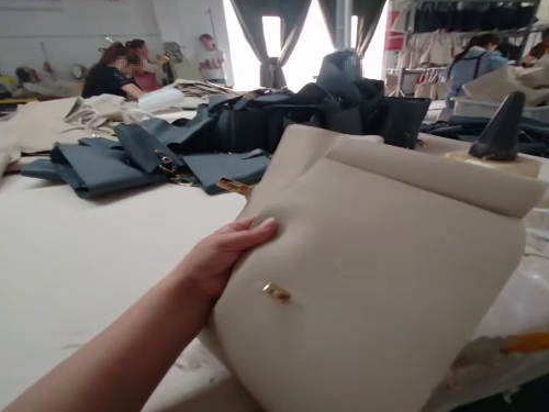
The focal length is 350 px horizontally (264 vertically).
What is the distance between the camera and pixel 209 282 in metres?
0.309

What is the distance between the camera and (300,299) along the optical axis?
10.58 inches

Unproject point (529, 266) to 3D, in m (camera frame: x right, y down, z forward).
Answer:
(0.326, 0.102, 0.448)

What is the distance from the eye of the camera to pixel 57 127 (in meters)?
1.179

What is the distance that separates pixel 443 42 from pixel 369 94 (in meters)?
5.737

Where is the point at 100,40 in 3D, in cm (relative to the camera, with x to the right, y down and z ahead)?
(-285.5, -362.3, 563.5)

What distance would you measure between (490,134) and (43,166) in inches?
38.47

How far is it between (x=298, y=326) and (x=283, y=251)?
7.8 centimetres

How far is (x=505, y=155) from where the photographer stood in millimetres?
556

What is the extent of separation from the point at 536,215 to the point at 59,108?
1.611 meters

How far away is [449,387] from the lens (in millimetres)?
322

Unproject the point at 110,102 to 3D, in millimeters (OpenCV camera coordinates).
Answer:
(-993, -837, 2099)

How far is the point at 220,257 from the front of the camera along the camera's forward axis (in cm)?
30.8

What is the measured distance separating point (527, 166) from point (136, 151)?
30.13 inches

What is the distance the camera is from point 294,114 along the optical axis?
836mm

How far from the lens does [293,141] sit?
1.544 ft

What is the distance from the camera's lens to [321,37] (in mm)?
6760

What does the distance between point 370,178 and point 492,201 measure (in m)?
0.108
